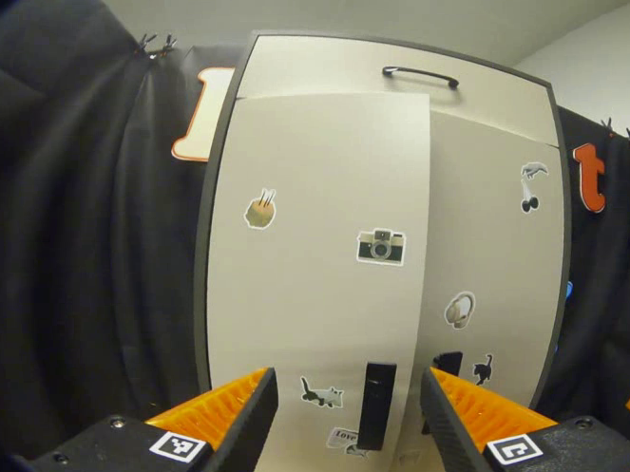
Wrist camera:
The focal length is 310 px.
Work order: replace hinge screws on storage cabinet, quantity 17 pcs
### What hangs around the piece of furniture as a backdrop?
Dark, black fabric hangs on both sides behind it.

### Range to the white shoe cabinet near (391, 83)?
Roughly 0.381 metres.

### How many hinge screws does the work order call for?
17 pcs

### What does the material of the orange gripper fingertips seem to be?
Flexible plastic or rubber

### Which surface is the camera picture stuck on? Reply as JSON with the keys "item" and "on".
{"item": "camera sticker", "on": "left cabinet door"}

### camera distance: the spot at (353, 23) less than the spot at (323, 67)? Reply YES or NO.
NO.

